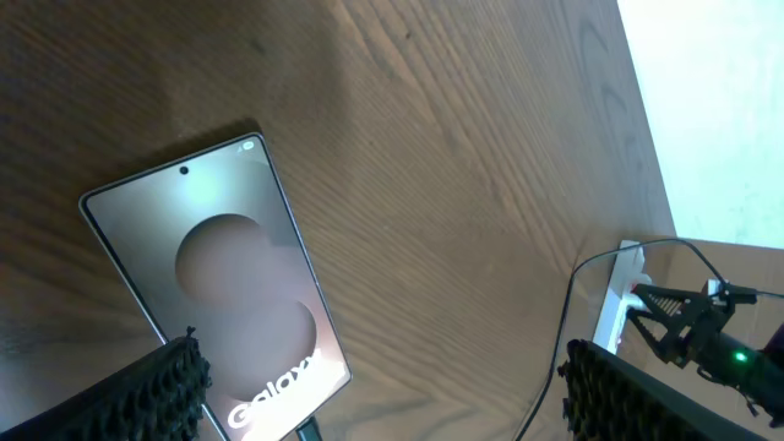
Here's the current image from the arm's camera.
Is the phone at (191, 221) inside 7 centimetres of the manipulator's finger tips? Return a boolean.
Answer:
false
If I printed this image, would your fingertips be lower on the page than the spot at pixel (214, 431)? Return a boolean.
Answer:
false
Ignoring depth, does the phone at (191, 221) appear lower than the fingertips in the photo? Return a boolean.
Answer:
false
